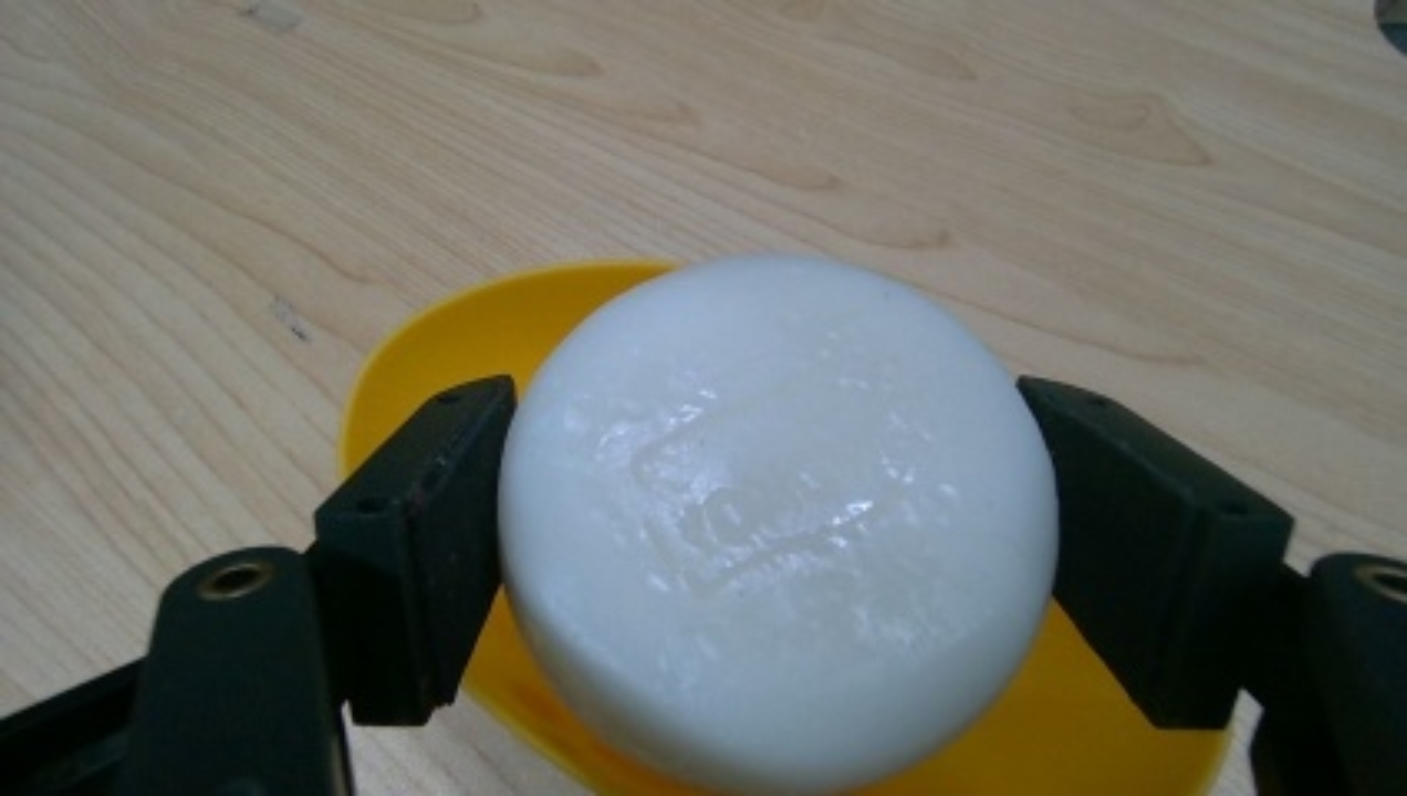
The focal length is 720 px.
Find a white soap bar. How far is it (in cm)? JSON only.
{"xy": [778, 492], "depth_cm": 7.4}
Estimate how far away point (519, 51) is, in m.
0.225
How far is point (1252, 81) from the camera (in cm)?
20.4
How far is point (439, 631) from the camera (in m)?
0.071
